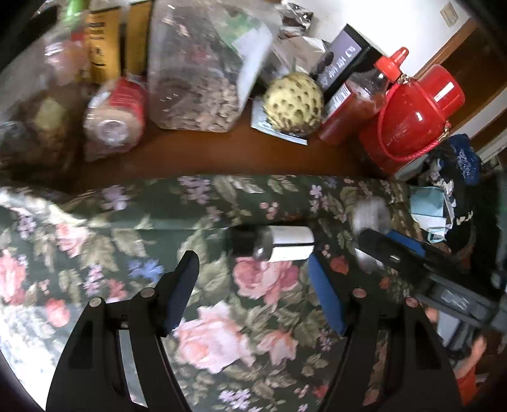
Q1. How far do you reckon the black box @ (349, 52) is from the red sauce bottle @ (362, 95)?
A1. 6.6 cm

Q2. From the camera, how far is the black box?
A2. 16.7 cm

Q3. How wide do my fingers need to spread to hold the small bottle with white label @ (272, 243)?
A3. 2.6 cm

